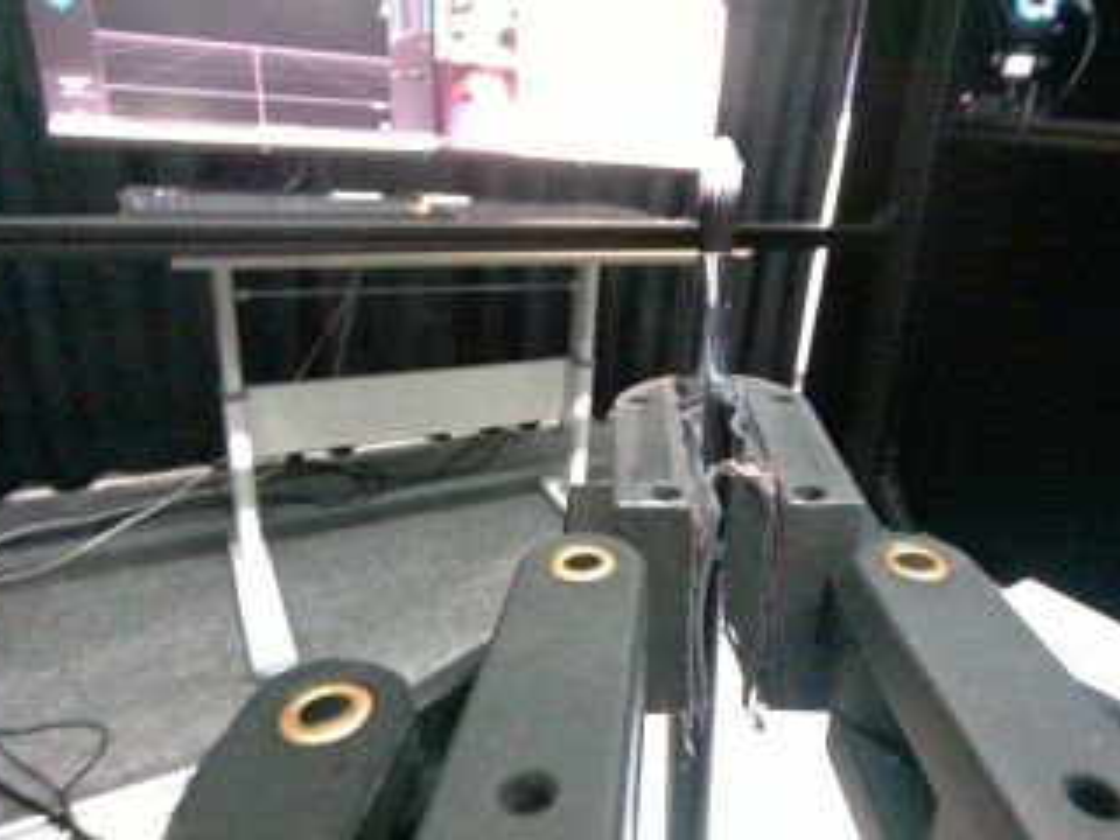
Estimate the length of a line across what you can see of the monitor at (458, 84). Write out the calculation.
Actual size ≈ 138.2 cm
Opposite edges: (43, 84), (719, 84)
Size in pixels = 719 - 43 = 676 px
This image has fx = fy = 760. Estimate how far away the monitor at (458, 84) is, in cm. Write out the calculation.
Depth = focal length * actual size / size in pixels = 760 * 138.2 / 676 = 155.4 cm
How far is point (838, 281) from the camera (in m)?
1.47
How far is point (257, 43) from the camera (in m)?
1.42
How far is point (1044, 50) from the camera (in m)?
1.25
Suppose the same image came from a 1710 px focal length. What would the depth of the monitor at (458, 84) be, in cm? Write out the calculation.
Depth = focal length * actual size / size in pixels = 1710 * 138.2 / 676 = 349.6 cm
